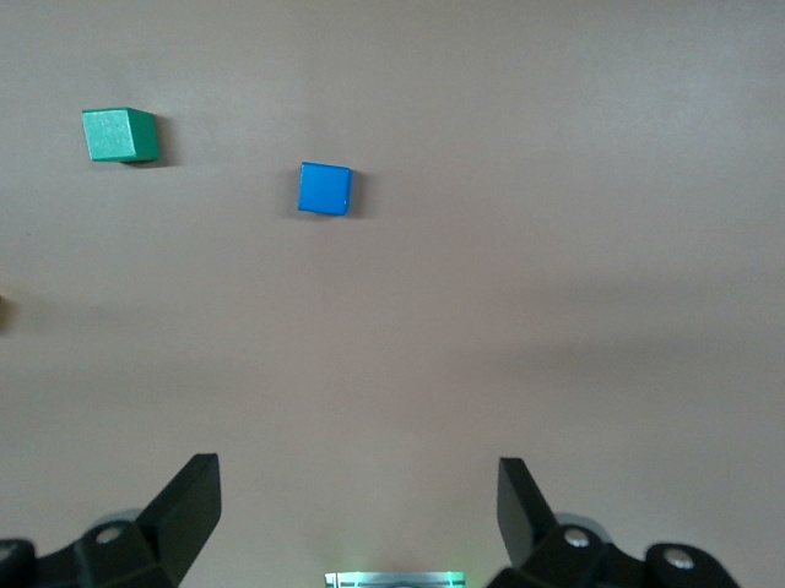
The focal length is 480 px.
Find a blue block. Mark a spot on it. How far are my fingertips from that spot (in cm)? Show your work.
Where the fingertips would meet: pixel (364, 468), depth ≈ 16.4 cm
Blue block: pixel (325, 184), depth ≈ 49.5 cm
Forward = object depth - fingertip depth = 49.5 - 16.4 = 33.1 cm
Right of the fingertips ≈ -6.2 cm
Down from the fingertips ≈ -17.6 cm
Total distance = sqrt(forward^2 + right^2 + down^2) = sqrt(33.1^2 + (-6.2)^2 + (-17.6)^2) = 38.0 cm
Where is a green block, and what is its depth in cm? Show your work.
Position in the image: (118, 134)
Opposite edges: (120, 108), (120, 161)
Size in the image = 161 - 108 = 53 px
True size ≈ 5.3 cm
Depth = focal length * true size / size in the image = 480 * 5.3 / 53 = 48.0 cm
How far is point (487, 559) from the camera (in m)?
0.619
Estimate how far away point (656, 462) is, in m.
0.584
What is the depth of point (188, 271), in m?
0.552
